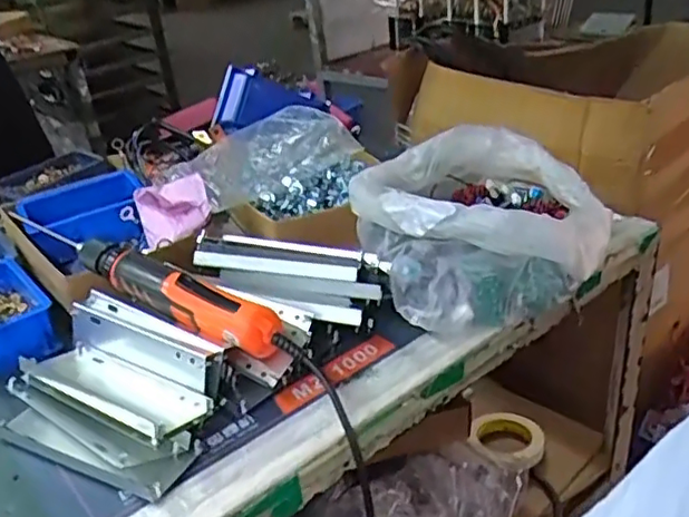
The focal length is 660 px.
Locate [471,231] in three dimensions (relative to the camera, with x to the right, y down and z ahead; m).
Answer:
(0.120, -0.026, 0.629)

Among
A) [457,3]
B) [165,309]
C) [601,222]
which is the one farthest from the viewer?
[457,3]

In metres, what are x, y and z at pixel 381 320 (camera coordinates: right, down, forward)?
(0.037, 0.060, 0.648)

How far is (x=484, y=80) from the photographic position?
3.669 feet

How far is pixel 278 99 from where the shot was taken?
95.3 cm

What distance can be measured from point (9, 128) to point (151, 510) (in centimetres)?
102.8

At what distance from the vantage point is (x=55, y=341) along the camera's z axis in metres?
0.67

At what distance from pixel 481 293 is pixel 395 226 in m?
0.11

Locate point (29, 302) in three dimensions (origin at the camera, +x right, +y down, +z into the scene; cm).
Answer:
(-33.8, 4.7, 71.3)

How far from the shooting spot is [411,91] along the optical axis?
1.34 m

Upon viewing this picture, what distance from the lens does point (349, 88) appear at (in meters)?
2.66

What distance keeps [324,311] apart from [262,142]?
1.098 ft

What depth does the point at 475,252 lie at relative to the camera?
25.36 inches

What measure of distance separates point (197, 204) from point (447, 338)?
315mm

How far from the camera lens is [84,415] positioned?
539 millimetres

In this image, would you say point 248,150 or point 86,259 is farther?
point 248,150

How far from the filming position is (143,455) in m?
0.50

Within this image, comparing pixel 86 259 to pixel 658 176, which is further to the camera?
pixel 658 176

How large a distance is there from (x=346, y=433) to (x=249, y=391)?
0.10m

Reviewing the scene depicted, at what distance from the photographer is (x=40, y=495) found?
1.655 ft

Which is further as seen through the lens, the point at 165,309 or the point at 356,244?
the point at 356,244

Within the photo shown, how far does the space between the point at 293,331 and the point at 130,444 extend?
0.16 meters

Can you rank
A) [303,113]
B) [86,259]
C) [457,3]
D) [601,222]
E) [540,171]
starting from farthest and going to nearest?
[457,3], [303,113], [540,171], [601,222], [86,259]
